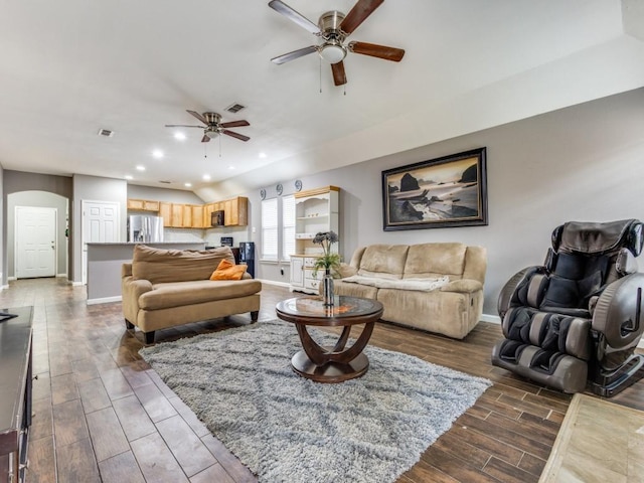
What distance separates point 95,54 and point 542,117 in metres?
4.73

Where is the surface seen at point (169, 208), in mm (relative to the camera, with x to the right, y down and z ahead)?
(-4797, -1029, 9312)

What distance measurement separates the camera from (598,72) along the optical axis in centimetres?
284

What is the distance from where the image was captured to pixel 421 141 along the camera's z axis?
436 centimetres

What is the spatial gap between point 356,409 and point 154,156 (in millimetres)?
6334

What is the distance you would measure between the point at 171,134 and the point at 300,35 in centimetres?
324

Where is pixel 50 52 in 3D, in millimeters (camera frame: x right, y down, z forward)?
(-2556, -1778, 2789)

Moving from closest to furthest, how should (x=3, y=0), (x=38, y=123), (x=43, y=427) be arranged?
(x=43, y=427), (x=3, y=0), (x=38, y=123)

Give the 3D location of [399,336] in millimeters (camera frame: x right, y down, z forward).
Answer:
(870, 1061, 3303)

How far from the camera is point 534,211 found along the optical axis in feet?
11.4

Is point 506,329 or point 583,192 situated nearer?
point 506,329

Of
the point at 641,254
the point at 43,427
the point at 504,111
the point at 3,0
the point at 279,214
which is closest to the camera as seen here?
the point at 43,427

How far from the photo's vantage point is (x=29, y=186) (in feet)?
24.6

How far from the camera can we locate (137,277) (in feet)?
11.8

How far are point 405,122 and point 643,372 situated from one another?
11.7 ft

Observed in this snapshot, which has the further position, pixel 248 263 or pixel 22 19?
pixel 248 263

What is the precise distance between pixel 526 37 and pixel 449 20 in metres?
0.80

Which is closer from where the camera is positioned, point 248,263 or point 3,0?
point 3,0

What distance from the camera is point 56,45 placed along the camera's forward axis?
269 centimetres

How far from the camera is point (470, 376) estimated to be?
2258 mm

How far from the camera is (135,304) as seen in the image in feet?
10.3

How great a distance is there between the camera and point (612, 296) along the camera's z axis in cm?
194

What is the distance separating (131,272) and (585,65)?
5.49 metres
